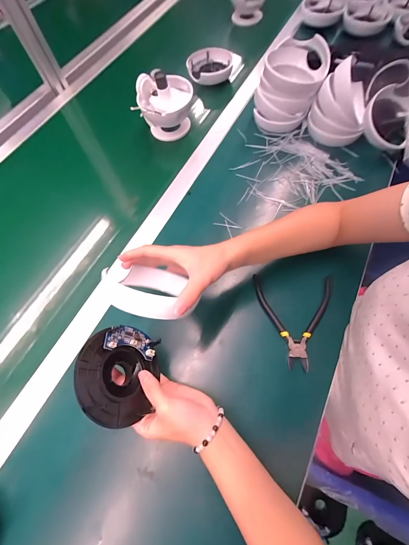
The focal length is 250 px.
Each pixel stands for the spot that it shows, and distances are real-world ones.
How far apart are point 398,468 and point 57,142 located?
104.8 centimetres

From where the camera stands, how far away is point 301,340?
1.190ft

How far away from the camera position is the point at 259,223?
466 mm

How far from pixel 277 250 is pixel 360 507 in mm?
461

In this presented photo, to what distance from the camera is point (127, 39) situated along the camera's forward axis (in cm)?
83.8

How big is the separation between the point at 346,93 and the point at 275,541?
0.710 meters

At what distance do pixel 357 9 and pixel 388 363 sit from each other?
974 mm

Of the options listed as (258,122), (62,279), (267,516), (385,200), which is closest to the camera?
(267,516)

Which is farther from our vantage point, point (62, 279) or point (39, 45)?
point (62, 279)

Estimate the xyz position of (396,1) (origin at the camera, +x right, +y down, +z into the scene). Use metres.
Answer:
(0.541, -0.762, 0.706)

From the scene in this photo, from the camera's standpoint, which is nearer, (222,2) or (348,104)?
(348,104)

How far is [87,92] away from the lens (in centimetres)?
73.3

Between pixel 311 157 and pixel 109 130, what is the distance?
0.686 m

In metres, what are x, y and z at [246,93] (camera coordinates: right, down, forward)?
(0.110, -0.463, 0.650)

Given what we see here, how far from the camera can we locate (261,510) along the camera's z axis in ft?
0.869

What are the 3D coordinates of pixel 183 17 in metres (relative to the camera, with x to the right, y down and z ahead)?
(-0.059, -0.721, 0.708)

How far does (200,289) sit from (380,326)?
0.623 ft

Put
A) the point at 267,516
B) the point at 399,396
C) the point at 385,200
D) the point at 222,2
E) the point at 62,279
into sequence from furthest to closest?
the point at 62,279 > the point at 222,2 > the point at 385,200 > the point at 267,516 > the point at 399,396

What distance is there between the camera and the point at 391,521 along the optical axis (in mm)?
403

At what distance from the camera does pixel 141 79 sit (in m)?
0.532

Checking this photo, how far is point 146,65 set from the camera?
2.886ft

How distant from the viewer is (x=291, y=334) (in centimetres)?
36.9

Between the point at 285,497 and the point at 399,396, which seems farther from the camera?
the point at 285,497
